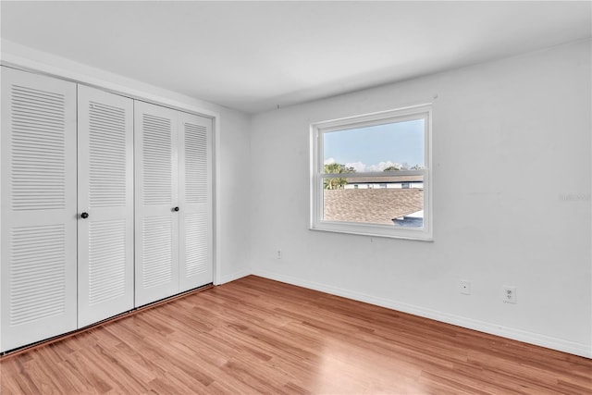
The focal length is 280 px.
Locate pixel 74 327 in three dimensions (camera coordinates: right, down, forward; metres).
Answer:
(-1.89, 1.12, 2.43)

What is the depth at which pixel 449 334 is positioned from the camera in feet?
7.85

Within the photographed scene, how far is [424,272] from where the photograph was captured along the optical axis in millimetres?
2740

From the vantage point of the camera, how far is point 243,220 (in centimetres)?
405

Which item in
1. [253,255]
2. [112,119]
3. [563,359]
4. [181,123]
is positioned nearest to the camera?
[563,359]

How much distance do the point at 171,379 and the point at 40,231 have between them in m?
1.58

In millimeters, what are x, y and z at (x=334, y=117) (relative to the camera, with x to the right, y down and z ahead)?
(447, -926, 3314)

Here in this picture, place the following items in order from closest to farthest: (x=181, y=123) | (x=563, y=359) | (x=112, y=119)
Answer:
(x=563, y=359), (x=112, y=119), (x=181, y=123)

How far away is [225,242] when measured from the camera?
12.4 ft

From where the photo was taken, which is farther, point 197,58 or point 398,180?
point 398,180

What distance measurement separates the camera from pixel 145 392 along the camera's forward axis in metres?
1.71

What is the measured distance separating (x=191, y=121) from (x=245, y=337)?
8.02 feet

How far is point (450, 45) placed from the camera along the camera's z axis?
214 centimetres

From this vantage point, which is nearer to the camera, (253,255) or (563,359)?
(563,359)

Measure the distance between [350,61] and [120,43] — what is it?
5.86ft

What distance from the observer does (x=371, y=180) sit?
10.4 feet

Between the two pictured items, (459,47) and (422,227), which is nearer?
(459,47)

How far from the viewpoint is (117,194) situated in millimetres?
2738

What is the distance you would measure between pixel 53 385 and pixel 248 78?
275 cm

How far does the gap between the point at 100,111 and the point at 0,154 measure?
798 mm

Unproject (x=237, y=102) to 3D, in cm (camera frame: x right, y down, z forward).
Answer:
(-73, -118, 353)

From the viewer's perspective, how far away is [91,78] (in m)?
2.49

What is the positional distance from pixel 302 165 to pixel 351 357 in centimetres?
223
